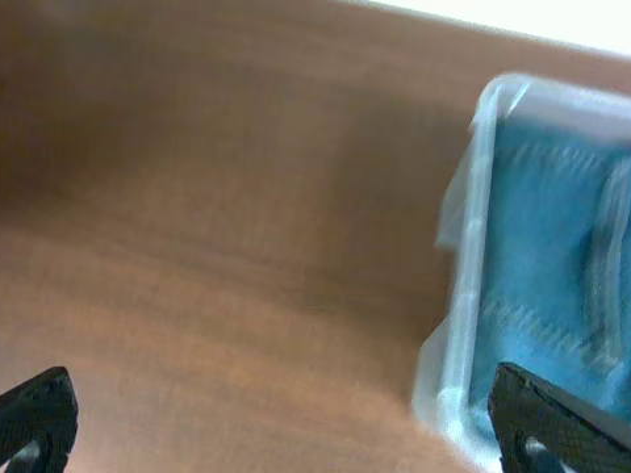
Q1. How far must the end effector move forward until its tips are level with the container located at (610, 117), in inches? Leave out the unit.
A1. 10.5

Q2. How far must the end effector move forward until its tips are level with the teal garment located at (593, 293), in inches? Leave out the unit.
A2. 6.2

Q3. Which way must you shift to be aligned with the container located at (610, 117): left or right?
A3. right

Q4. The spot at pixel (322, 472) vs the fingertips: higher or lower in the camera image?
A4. lower

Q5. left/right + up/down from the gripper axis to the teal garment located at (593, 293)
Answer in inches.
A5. 7.8 to the right / 3.1 down

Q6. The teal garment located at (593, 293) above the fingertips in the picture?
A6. yes

